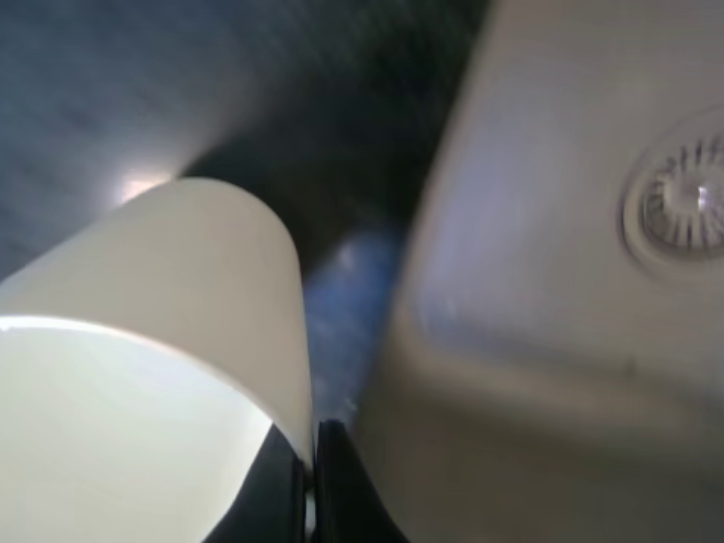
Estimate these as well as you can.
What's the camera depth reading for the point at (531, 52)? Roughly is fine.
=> 130 mm
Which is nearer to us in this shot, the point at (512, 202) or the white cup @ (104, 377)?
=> the white cup @ (104, 377)
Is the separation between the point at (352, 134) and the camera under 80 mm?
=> no
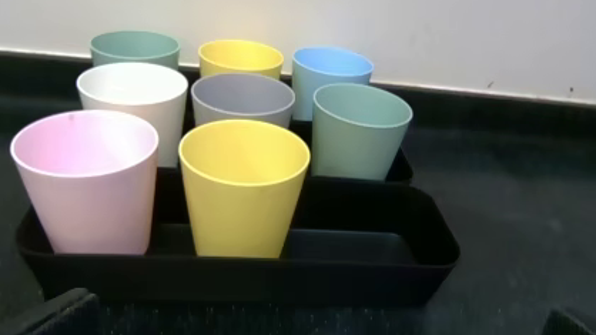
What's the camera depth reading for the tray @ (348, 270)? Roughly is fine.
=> 277 mm
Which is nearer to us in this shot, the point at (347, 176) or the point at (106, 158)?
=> the point at (106, 158)
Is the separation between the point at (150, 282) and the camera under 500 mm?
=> yes
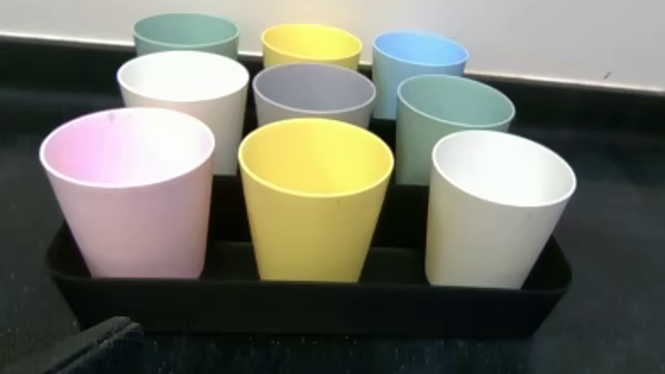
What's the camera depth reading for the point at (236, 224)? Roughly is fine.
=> 346 mm
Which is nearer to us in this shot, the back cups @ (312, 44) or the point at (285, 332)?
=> the point at (285, 332)
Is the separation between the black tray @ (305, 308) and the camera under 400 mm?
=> yes
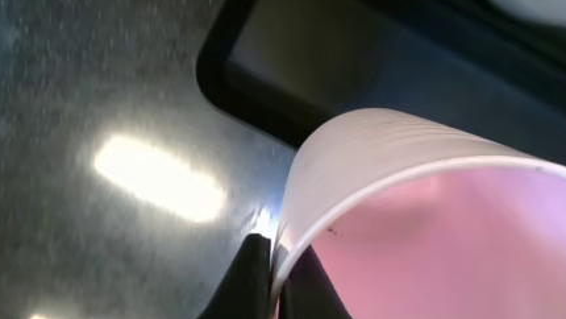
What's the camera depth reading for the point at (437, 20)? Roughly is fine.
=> 219 mm
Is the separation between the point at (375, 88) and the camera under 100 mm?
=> no
